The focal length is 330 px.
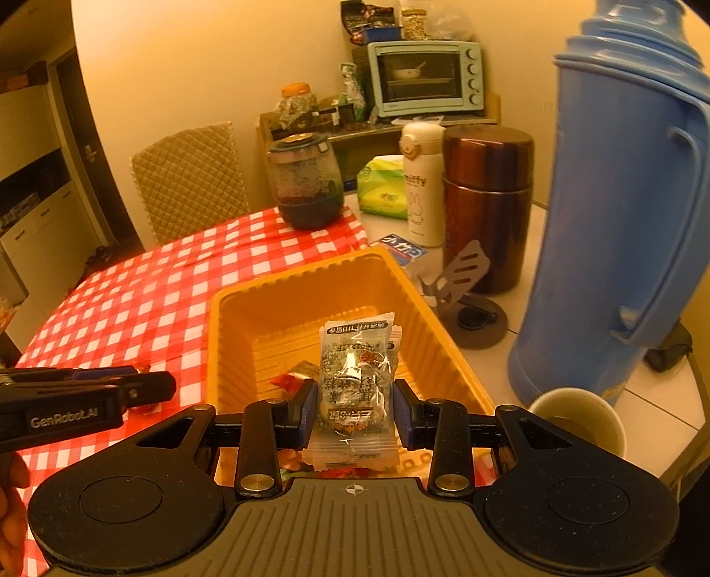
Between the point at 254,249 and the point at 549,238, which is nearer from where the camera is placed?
the point at 549,238

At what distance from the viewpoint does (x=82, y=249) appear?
2.241 m

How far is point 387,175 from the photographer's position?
560 millimetres

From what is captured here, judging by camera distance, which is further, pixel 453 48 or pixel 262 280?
pixel 453 48

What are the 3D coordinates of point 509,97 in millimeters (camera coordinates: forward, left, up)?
(938, -568, 762)

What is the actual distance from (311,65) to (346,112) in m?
0.332

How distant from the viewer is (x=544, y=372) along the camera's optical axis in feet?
0.809

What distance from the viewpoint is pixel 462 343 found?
347 millimetres

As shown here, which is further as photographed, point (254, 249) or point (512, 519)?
point (254, 249)

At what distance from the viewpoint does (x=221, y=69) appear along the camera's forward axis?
102.2cm

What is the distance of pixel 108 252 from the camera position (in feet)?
8.155

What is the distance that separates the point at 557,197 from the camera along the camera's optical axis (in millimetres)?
192

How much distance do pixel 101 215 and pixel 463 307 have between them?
3.471 m

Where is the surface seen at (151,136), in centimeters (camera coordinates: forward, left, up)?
(109.9, 87.1, 73.4)

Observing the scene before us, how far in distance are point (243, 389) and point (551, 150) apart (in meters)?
1.102

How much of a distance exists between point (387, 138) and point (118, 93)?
119.5 cm

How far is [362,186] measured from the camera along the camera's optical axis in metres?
0.590

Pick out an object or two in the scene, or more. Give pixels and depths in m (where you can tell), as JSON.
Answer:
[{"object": "orange plastic tray", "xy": [231, 311], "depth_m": 0.367}, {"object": "clear crinkly snack packet", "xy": [357, 382]}]
